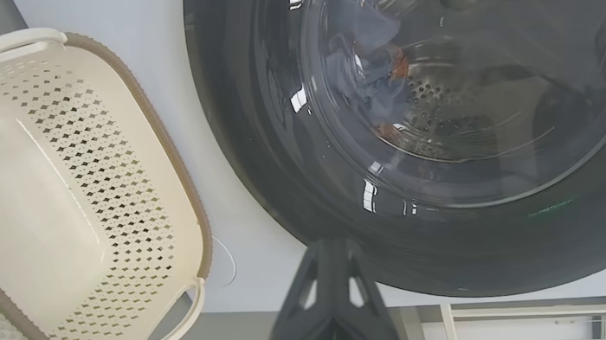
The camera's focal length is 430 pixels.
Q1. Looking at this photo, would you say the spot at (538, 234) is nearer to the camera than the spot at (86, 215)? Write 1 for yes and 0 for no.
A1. 1

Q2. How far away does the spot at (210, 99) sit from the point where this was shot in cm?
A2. Approx. 39.3 cm.

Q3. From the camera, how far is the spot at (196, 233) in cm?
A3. Approx. 49.1 cm.

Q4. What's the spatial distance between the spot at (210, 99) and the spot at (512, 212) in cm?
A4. Approx. 29.4 cm.

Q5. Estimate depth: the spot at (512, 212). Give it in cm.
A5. Approx. 36.6 cm.

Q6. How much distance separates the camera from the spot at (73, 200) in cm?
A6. Approx. 50.5 cm.

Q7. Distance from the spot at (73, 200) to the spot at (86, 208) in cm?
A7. Approx. 1.6 cm.

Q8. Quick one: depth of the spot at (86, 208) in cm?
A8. Approx. 51.0 cm.

